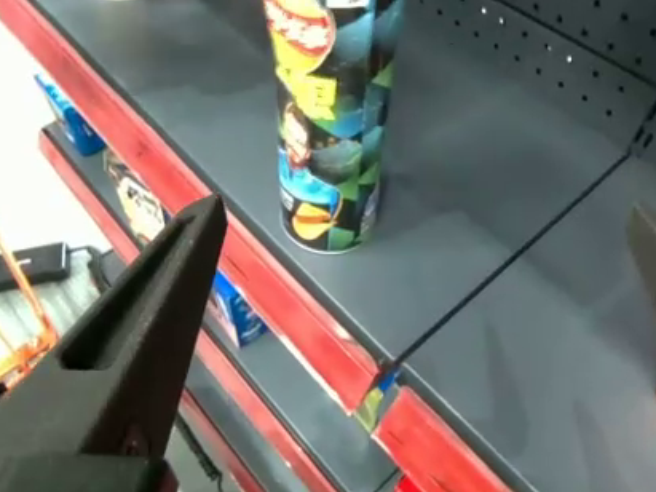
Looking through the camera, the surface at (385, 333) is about 30.9 centimetres away.
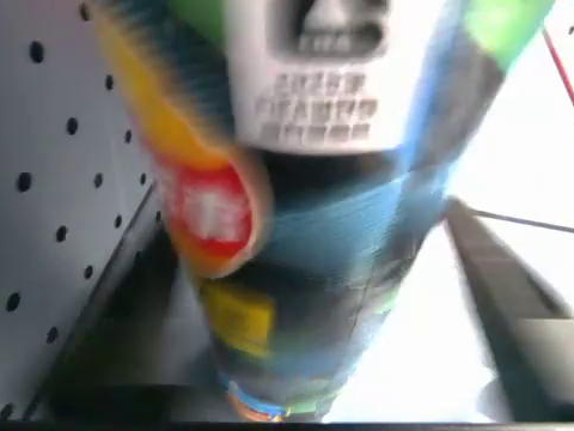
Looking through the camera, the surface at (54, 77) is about 11.1 centimetres away.
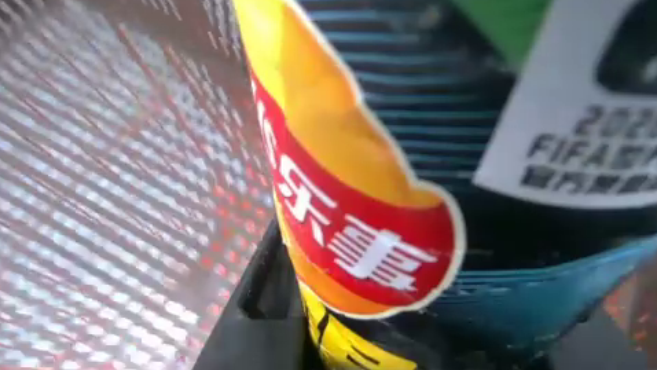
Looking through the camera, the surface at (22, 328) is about 30.5 centimetres away.
